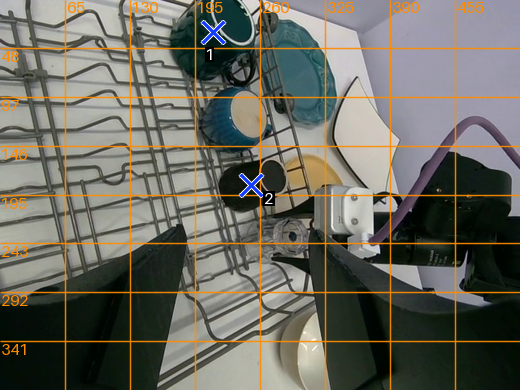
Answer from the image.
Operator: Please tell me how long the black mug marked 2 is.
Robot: around 9.5 cm
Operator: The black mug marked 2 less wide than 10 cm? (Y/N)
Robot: Y
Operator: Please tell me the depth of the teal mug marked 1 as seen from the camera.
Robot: around 37.9 cm
